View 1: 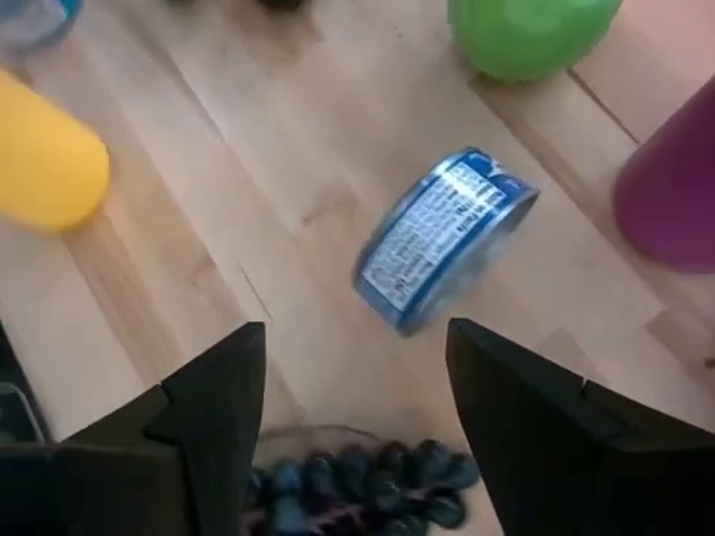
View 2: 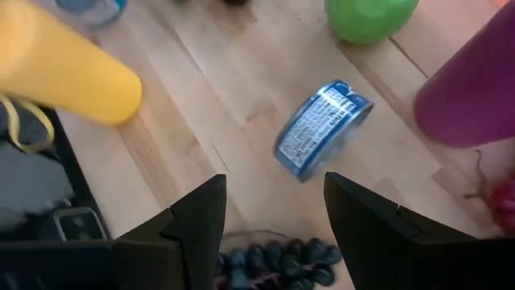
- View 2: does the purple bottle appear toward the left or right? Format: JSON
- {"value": "right"}
